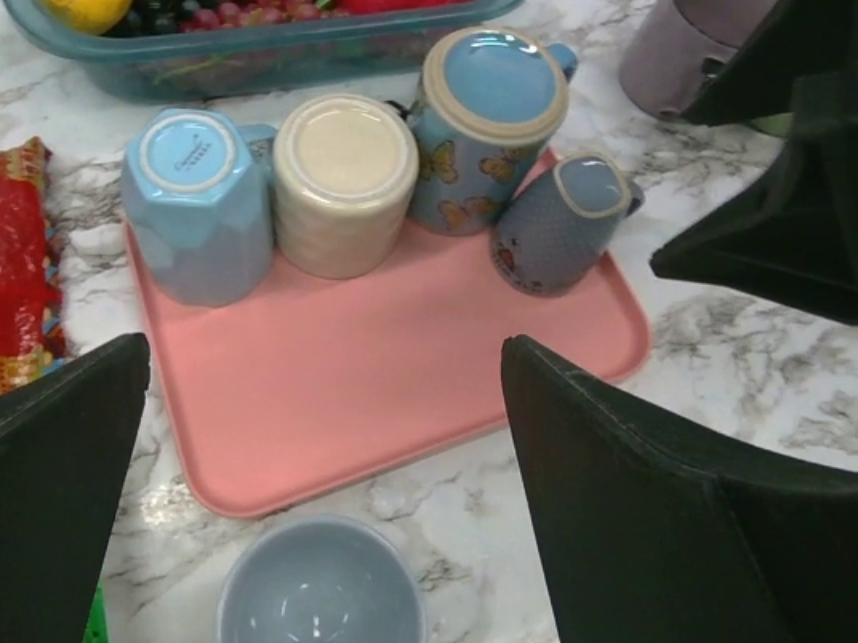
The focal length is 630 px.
After releasing the upright mug located at x=319, y=592, which way in the camera image should the wrist move to get to the blue butterfly mug located at x=490, y=120, left or right?
right
If the frame were rotated by one half-turn, where would the upright mug located at x=319, y=592 sit relative to the blue butterfly mug located at x=490, y=120, right or left?
right
If you read the image row by row starting at the bottom edge, which of the upright mug located at x=319, y=592 or the blue butterfly mug located at x=490, y=120 comes up first?
the upright mug
